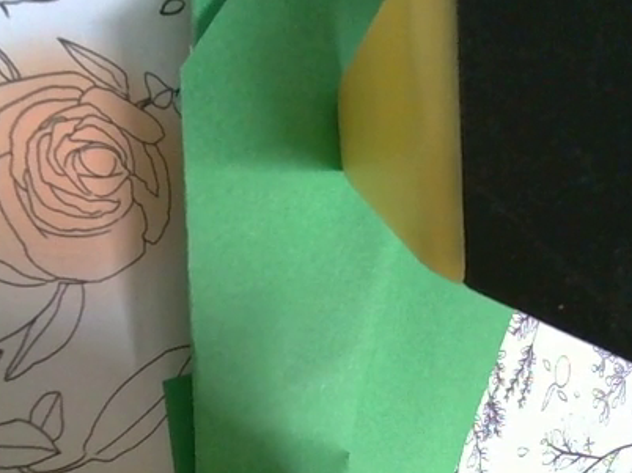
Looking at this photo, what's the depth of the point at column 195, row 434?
From the viewpoint of this photo, the point at column 195, row 434 is 8.3 cm away.
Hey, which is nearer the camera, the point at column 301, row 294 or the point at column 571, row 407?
Of the point at column 301, row 294 and the point at column 571, row 407, the one in front from the camera's view is the point at column 301, row 294.
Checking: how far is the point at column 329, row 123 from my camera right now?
The distance from the camera to the point at column 329, row 123 is 9.5 cm.
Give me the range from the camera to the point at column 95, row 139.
The camera's distance to the point at column 95, row 139 comes out to 7.9 cm.
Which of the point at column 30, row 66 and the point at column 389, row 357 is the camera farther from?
Of the point at column 30, row 66 and the point at column 389, row 357, the one farther from the camera is the point at column 389, row 357.
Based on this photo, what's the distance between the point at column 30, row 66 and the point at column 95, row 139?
The real-world distance between the point at column 30, row 66 and the point at column 95, row 139 is approximately 1.1 cm.
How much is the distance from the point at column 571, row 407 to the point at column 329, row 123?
The distance from the point at column 571, row 407 to the point at column 329, row 123 is 12.0 cm.
